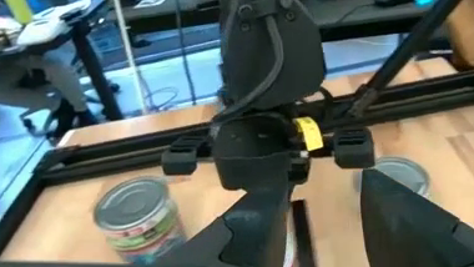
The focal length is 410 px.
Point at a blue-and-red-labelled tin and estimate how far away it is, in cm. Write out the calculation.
Location: (137, 221)
Opposite edges: (108, 240), (171, 200)
Span in the image = sqrt((171 - 108)^2 + (240 - 200)^2) = 75 px
Actual span: about 7.7 cm
Depth = focal length * actual span / span in the image = 410 * 7.7 / 75 = 42.1 cm
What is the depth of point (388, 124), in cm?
61.6
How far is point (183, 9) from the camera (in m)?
0.897
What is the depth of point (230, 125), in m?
0.289
